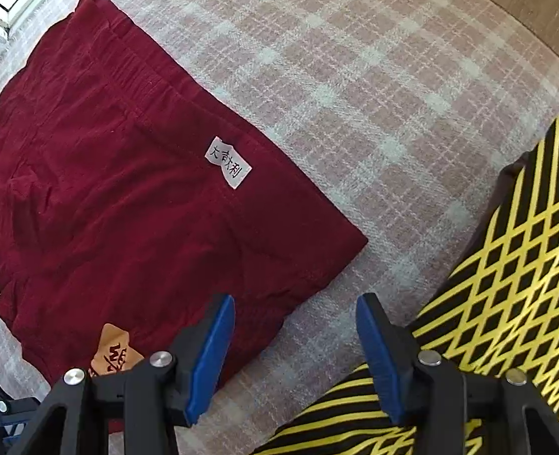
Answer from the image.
Prompt: Could you figure out which of the surface at x=76, y=70 and the surface at x=208, y=384 is farther away?
Response: The surface at x=76, y=70.

Prompt: From the camera's point of view, is the surface at x=46, y=286 more than 140 mm away?
Response: Yes.

Prompt: what is distance of the surface at x=183, y=18 to the camera
[mm]
Response: 274 mm.

Prompt: Say the depth of the surface at x=545, y=118. [mm]
Response: 181 mm.

Prompt: Estimate depth: the surface at x=254, y=421. [mm]
Response: 209 mm.

Prompt: Length of the straight line joining the surface at x=444, y=76 and the surface at x=183, y=18? [mm]
Response: 274 mm.

Prompt: the depth at the surface at x=444, y=76? [mm]
Response: 206 mm.

